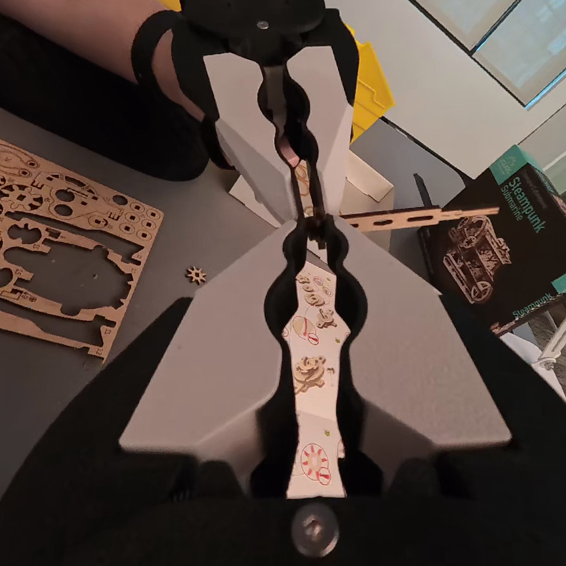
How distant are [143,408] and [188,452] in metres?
0.01

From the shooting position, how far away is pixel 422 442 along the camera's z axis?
0.211 ft

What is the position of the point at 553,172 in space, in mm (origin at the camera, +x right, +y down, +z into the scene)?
(2237, -916, 2982)

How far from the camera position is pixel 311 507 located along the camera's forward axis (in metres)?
0.06

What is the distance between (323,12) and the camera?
19.5cm

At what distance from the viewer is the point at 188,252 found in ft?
1.04

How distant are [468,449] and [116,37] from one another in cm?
34.6

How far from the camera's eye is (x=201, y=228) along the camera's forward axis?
1.104 ft

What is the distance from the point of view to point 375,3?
7.837ft

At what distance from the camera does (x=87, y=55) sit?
12.64 inches

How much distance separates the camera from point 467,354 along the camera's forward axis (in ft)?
0.25

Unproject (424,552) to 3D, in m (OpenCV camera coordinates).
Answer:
(0.018, 0.032, 0.049)

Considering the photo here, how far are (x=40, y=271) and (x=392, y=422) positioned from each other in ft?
0.80

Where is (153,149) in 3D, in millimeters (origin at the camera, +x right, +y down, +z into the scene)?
(-106, -114, 339)

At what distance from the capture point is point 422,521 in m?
0.05
